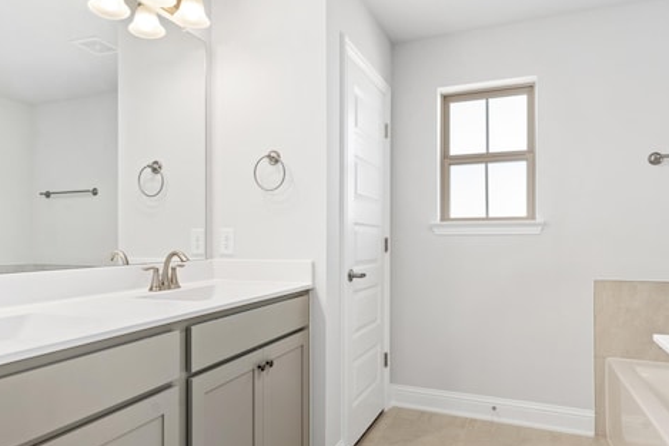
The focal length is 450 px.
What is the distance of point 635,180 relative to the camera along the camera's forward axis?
2540 millimetres

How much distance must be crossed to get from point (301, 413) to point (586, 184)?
2022 millimetres

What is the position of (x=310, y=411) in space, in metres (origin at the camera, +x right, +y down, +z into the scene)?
(-0.11, 0.84, 1.99)

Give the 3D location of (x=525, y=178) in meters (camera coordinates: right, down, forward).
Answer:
(1.18, -0.27, 2.84)

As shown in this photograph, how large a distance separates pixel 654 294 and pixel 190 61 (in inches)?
106

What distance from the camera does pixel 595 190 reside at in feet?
8.54

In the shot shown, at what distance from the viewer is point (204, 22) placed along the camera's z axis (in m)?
2.03

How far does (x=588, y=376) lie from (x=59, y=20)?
10.0 feet

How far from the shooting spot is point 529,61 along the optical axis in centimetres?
277

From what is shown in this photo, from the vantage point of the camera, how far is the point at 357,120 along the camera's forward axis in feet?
7.96

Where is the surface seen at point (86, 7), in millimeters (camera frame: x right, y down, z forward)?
(-914, -789, 1697)

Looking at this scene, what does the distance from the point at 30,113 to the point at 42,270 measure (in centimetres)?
52

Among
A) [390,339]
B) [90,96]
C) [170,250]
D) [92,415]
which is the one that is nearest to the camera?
[92,415]

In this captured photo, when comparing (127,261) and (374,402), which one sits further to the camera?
(374,402)

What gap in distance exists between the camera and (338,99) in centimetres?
217

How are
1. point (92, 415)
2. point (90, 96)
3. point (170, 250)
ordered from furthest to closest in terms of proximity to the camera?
point (170, 250), point (90, 96), point (92, 415)

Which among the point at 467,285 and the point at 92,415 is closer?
the point at 92,415

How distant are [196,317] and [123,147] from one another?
89 centimetres

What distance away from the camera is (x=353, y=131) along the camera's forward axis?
91.9 inches

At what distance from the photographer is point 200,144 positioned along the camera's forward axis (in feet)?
7.20

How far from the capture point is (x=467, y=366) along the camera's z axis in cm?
282

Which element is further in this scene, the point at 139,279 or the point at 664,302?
the point at 664,302

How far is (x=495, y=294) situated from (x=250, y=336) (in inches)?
69.2
